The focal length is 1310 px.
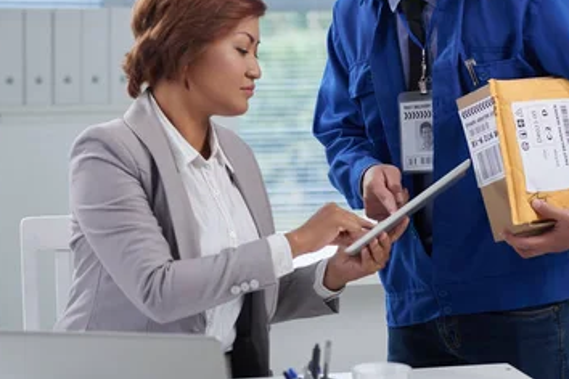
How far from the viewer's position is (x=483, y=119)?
6.37 ft

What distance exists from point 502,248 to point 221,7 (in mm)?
596

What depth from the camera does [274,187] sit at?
5526 millimetres

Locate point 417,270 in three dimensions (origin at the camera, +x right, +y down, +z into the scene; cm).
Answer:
(22, 13, 220)

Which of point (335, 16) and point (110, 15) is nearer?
point (335, 16)

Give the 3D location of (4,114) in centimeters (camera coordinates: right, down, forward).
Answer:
(-96, -26, 445)

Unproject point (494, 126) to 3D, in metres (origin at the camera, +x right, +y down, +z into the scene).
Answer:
(0.30, -0.09, 1.91)

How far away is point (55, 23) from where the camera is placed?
4425mm

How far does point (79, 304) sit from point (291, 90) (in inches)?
142

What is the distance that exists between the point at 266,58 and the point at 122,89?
3.59ft

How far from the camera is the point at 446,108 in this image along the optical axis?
2139 millimetres

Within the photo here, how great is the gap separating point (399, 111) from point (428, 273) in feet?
0.91

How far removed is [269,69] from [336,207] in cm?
356

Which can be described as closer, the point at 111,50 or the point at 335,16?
the point at 335,16

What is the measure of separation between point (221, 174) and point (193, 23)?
255 mm

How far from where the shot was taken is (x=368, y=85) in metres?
2.28

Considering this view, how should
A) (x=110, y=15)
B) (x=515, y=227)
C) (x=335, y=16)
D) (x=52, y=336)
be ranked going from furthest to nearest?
(x=110, y=15) > (x=335, y=16) > (x=515, y=227) > (x=52, y=336)

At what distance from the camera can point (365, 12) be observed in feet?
7.47

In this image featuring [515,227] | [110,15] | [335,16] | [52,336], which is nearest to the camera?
[52,336]

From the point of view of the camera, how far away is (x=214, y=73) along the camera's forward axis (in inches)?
81.3

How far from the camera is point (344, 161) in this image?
229cm

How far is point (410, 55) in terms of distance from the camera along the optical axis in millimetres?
2226

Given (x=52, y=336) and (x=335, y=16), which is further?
(x=335, y=16)
